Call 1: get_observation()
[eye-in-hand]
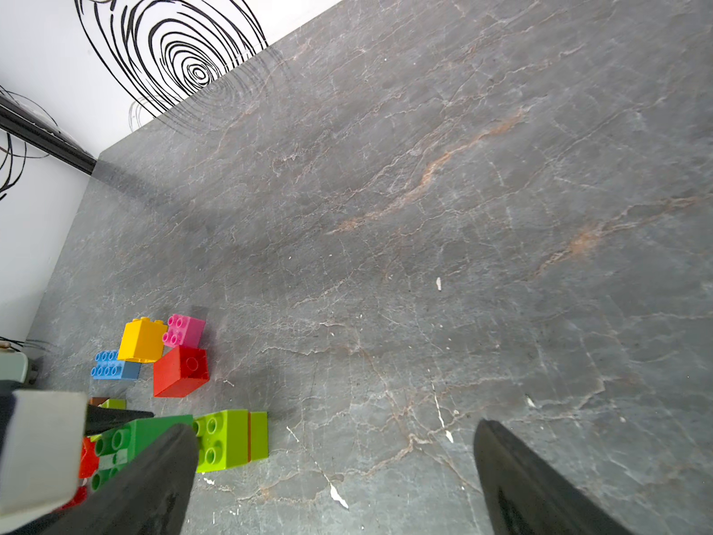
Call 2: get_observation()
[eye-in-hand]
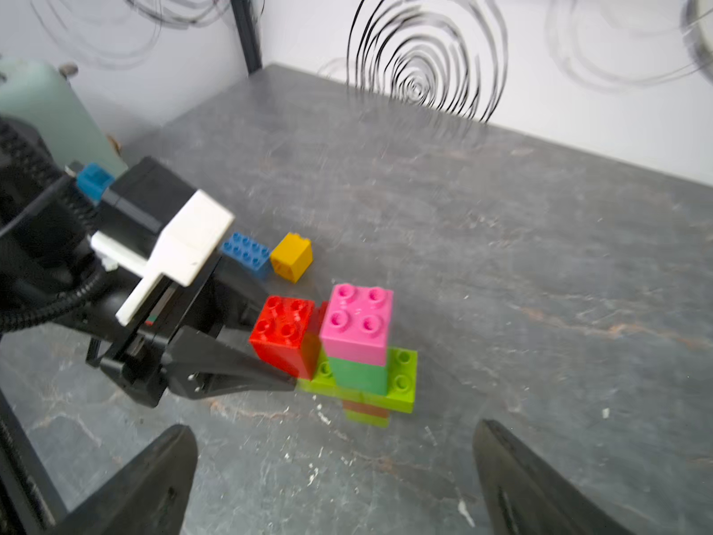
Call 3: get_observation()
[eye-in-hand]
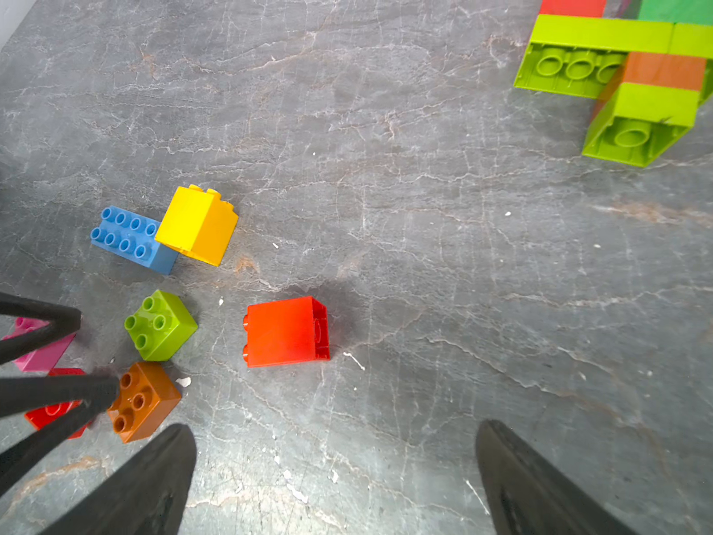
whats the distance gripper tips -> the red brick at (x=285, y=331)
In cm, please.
7.2
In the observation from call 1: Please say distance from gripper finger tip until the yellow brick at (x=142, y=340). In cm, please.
31.6
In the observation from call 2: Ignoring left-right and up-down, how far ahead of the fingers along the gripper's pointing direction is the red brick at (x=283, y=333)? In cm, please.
7.5
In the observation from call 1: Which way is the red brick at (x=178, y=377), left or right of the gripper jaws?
left
